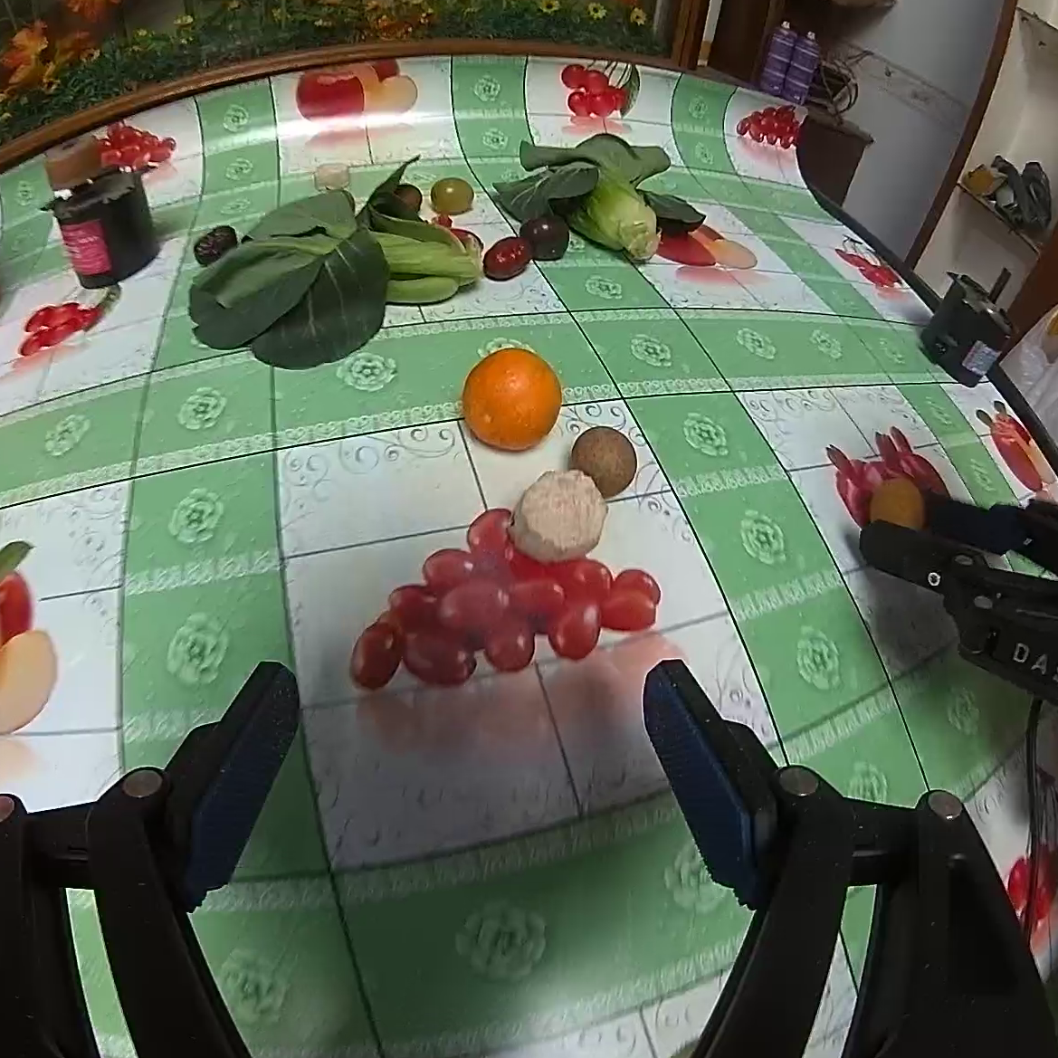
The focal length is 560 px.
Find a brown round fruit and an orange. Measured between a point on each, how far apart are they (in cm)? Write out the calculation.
Brown round fruit: at (604, 462), depth: about 17.4 cm
Orange: at (511, 398), depth: about 17.5 cm
Difference in the image plane: about 3.6 cm
Depth difference = 17.5 - 17.4 = 0.1 cm
Total distance = sqrt(difference in the image plane^2 + depth difference^2) = sqrt(3.6^2 + 0.1^2) = 3.6 cm
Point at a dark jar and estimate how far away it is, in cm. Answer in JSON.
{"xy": [101, 231], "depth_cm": 22.8}
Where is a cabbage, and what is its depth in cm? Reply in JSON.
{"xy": [620, 213], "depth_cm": 26.1}
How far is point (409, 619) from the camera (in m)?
0.161
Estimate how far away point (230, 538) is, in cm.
17.2
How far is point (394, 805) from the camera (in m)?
0.132
